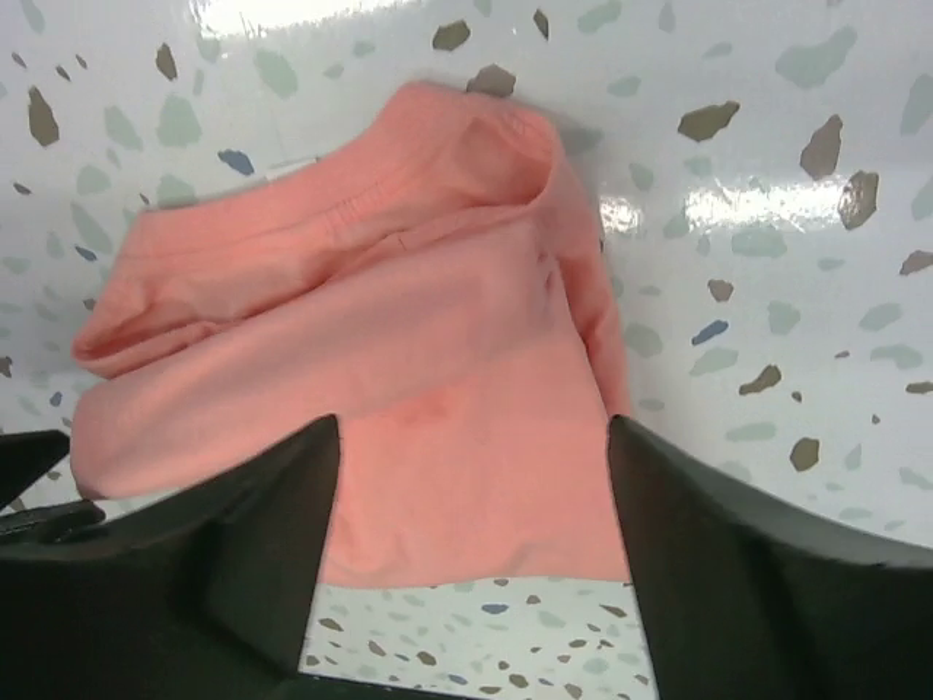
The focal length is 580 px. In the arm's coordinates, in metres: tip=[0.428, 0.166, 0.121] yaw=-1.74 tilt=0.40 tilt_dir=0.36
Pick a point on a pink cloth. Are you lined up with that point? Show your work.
Pink cloth: pixel (408, 336)
Going straight down, the gripper lands at: (513, 319)
Gap right in the image ≈ -0.038 m
Gap up in the image ≈ -0.010 m
Image right, in the arm's axes = (cos(yaw), sin(yaw)) = (cos(-1.74), sin(-1.74)) = (-0.168, -0.986)
Image up, in the arm's axes = (-sin(yaw), cos(yaw)) = (0.986, -0.168)
Move = gap right × image right + gap up × image up = -0.038 × (-0.168, -0.986) + (-0.010) × (0.986, -0.168) = (-0.003, 0.039) m
Target = tip + move = (0.428, 0.166) + (-0.003, 0.039) = (0.425, 0.205) m
Distance to move = √((-0.003)² + 0.039²) = 0.039 m
Lined up (within 0.02 m)? 0.039 ≥ 0.02, so no
